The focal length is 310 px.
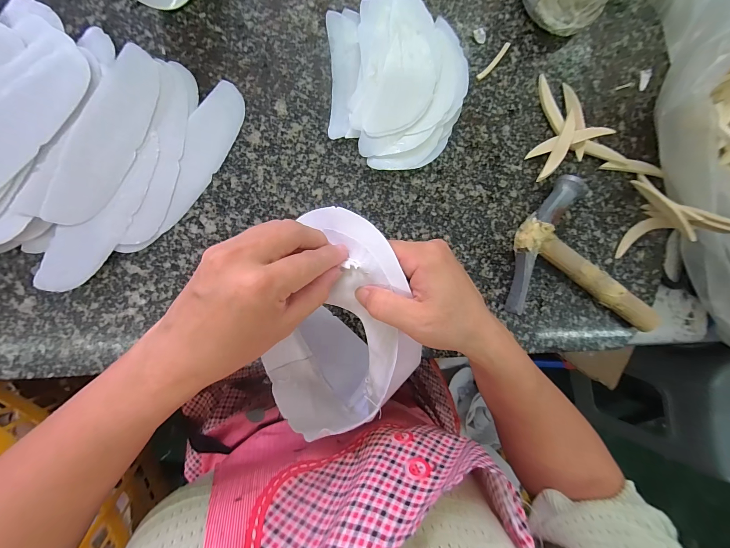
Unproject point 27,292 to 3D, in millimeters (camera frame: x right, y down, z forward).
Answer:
(-275, 15, 255)

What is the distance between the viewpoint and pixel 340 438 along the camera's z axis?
265 millimetres

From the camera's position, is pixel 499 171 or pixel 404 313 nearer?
pixel 404 313

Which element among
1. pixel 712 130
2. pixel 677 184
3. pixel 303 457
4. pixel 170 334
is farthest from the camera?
pixel 677 184

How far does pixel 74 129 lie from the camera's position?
0.235m

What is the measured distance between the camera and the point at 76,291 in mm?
259

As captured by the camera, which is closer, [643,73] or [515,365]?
[515,365]

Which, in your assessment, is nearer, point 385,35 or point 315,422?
point 315,422

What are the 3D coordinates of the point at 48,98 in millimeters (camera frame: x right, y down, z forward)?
(-233, -129, 230)

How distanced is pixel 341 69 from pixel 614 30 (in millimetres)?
295

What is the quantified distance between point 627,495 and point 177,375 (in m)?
0.320

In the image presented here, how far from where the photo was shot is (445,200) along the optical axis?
0.307 m

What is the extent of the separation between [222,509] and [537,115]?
425mm

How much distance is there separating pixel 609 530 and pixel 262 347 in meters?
0.255

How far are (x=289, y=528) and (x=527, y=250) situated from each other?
28.8cm

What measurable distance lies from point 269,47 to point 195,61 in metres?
0.064

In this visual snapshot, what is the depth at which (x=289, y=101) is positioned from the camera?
11.05 inches

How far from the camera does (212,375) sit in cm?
17.3

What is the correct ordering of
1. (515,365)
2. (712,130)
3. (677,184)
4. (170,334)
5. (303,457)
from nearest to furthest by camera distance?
1. (170,334)
2. (515,365)
3. (303,457)
4. (712,130)
5. (677,184)

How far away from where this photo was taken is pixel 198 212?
0.272 metres

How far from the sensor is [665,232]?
35.6 cm

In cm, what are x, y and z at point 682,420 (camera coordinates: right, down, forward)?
(87.2, 40.3, 85.9)

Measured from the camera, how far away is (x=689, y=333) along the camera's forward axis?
1.274 ft
